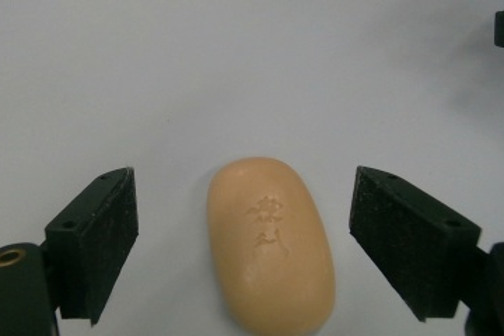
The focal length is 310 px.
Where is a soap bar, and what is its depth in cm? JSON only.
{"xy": [268, 235], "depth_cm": 14.3}
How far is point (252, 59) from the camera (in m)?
0.244
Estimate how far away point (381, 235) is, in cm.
8.3
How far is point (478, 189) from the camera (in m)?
0.183
